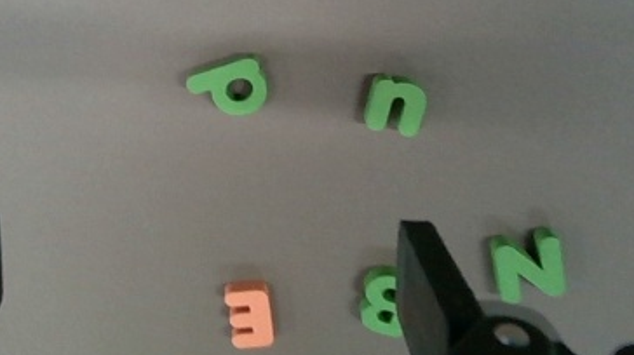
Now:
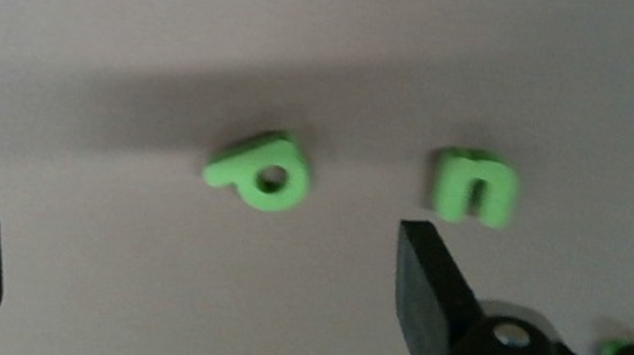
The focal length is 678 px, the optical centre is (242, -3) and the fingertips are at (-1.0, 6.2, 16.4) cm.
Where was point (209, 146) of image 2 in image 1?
[191, 63]
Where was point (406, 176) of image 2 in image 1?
[344, 93]
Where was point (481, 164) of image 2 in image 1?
[401, 85]
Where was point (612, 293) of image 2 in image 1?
[498, 196]
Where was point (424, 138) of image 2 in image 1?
[360, 65]
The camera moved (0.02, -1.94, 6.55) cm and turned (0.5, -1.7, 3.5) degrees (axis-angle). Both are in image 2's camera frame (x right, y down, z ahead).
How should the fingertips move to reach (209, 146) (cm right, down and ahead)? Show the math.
Same point in image 1: (191, 63)
Lens distortion: small
Without the rotation = (191, 63) rotated by (-0.5, 1.7, -3.5) degrees = (215, 71)
Disparity in y = 71 − 146 = -75 px
Pixels from centre = 71 − (-3) = 74 px
Depth = (focal length × move down − pixels from centre × move ahead) ÷ disparity = (678 × (-1.94) − 74 × 6.55) ÷ (-75) = (-1315.32 − 484.7) ÷ (-75) = -1800.02 ÷ (-75) = 24.0 cm
Right of the camera = (x − centre x) × depth ÷ focal length = (209 − 242) × 24.0 ÷ 678 = -1.2 cm
Down from the camera = (y − centre y) × depth ÷ focal length = (146 − (-3)) × 24.0 ÷ 678 = 5.3 cm
Offset = (right, down, depth) − fingertips = (-1.2, 5.3, 24.0) − (-1.0, 6.2, 16.4) = (-0.2, -0.9, 7.6) cm
Would closing now pinch that exact spot? no
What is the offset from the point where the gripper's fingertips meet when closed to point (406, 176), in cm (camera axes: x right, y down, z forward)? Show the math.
Same point in image 1: (344, 93)
Lens distortion: small
Without the rotation = (344, 93) rotated by (-0.5, 1.7, -3.5) degrees = (371, 92)
Disparity in y = 92 − 176 = -84 px
Pixels from centre = 92 − (-3) = 95 px
Depth = (focal length × move down − pixels from centre × move ahead) ÷ disparity = (678 × (-1.94) − 95 × 6.55) ÷ (-84) = (-1315.32 − 622.25) ÷ (-84) = -1937.57 ÷ (-84) = 23.1 cm
Right of the camera = (x − centre x) × depth ÷ focal length = (406 − 242) × 23.1 ÷ 678 = 5.6 cm
Down from the camera = (y − centre y) × depth ÷ focal length = (176 − (-3)) × 23.1 ÷ 678 = 6.1 cm
Offset = (right, down, depth) − fingertips = (5.6, 6.1, 23.1) − (-1.0, 6.2, 16.4) = (6.6, -0.1, 6.7) cm
Would closing now pinch that exact spot? no
